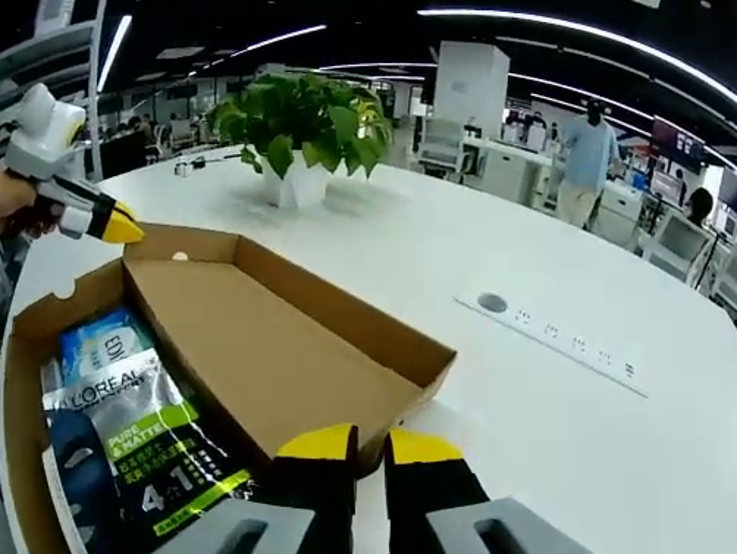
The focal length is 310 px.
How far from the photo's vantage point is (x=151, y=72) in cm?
411.3

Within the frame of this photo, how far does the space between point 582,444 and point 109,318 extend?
477 millimetres

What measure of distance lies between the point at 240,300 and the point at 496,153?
3.008 meters

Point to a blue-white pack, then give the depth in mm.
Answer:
(106, 338), 213 mm

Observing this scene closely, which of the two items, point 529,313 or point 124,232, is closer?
point 124,232

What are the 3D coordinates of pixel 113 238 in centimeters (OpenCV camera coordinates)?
(-24.6, -4.1, 22.3)

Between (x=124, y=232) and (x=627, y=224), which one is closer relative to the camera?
(x=124, y=232)

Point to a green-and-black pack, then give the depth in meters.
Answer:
(156, 451), 0.121 meters

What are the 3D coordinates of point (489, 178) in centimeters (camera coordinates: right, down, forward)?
(119.6, -98.7, 280.1)

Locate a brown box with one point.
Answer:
[281,338]

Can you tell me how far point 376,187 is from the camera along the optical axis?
808mm

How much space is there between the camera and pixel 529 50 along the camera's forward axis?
379.6 centimetres

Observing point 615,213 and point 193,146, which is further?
point 193,146

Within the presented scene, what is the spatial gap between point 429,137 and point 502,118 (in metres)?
2.826

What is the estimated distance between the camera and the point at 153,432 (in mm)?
131

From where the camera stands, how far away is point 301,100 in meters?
0.474

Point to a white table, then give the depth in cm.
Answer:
[602, 429], 20.7 cm

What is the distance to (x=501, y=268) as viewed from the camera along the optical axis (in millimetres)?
468

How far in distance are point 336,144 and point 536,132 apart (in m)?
5.120

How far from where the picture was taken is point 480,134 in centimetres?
446.6

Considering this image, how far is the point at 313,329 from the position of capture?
279mm
